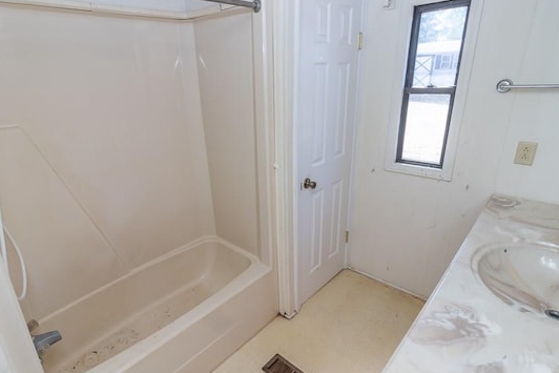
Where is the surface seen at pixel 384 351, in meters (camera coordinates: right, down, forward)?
(0.59, 0.95, 1.73)

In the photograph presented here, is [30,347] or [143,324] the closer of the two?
[30,347]

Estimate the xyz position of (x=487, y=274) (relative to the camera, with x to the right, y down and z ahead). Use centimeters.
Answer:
(72, 31, 109)

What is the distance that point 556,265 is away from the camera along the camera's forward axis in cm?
114

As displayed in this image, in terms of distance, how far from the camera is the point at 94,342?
1.63 meters

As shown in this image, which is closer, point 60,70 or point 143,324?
point 60,70

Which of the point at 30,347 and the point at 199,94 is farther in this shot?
the point at 199,94

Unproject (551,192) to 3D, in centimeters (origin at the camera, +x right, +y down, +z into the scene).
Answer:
(129, 3, 152)

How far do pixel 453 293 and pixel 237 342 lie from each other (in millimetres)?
1242

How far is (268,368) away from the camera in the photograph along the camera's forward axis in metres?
1.60

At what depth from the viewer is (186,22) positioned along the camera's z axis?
1821 millimetres

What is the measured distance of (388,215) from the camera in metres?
2.10

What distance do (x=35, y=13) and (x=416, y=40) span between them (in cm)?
192

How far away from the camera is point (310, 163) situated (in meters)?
1.76

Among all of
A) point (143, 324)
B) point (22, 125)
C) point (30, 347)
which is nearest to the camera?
point (30, 347)

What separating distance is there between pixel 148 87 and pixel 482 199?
203 centimetres

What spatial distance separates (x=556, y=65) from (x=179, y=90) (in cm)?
194

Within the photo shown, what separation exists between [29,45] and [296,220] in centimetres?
158

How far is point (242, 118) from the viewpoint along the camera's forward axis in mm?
1740

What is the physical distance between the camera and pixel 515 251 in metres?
1.19

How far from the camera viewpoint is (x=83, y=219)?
1603mm

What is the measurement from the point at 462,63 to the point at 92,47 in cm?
191

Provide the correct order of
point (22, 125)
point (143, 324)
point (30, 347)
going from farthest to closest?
point (143, 324) > point (22, 125) > point (30, 347)
